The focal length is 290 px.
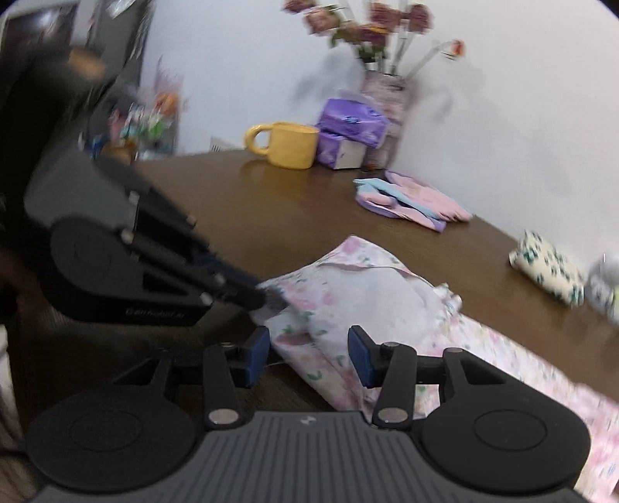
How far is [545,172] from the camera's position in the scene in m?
0.461

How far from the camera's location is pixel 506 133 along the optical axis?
499 millimetres

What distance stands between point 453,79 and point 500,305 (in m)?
0.560

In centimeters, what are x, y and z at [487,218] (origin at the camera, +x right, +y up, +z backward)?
(42.8, 10.4, -59.6)

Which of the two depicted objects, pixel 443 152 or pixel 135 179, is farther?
pixel 443 152

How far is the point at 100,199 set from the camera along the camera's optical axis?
119 mm

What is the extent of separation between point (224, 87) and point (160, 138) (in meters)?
0.708

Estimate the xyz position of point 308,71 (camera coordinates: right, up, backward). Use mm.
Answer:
(-3, 629, -810)

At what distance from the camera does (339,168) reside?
589mm

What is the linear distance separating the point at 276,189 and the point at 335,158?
7.64 inches

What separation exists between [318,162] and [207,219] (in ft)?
1.172

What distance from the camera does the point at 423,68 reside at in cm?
57.3

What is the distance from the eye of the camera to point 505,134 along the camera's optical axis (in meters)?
0.501

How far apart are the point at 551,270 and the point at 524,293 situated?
0.082 m

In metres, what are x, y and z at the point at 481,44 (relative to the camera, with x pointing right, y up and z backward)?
(0.408, 0.515, -0.446)

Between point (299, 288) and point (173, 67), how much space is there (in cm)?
196.9

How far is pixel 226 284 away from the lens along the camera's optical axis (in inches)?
6.56

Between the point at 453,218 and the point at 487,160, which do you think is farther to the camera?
the point at 487,160

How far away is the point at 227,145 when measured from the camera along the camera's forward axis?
47.87 inches

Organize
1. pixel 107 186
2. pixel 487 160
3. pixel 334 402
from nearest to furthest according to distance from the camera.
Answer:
1. pixel 107 186
2. pixel 334 402
3. pixel 487 160

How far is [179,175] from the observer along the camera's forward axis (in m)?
0.407

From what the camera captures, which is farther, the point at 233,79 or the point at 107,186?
the point at 233,79

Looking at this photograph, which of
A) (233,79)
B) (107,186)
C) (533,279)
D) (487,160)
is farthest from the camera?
(233,79)
